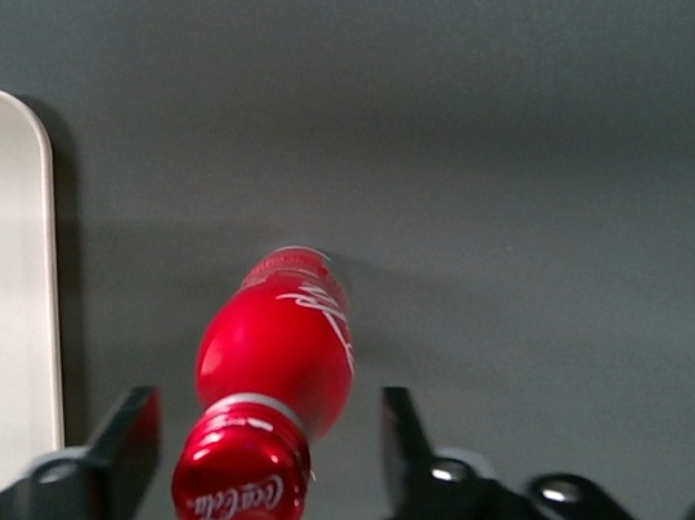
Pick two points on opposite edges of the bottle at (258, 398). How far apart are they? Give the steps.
Physical span ~ 3.9 cm
Edge pixels: (196, 374), (330, 426)
Apparent span = sqrt((330 - 196)**2 + (426 - 374)**2) = 144 px
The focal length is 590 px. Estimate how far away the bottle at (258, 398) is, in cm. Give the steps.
Distance = focal length * physical span / apparent span = 590 * 3.9 / 144 = 16.0 cm
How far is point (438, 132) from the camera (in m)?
0.290
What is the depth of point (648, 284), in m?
0.290
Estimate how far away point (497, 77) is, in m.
0.287
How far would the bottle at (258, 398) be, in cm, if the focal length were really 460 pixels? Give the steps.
Distance = focal length * physical span / apparent span = 460 * 3.9 / 144 = 12.5 cm
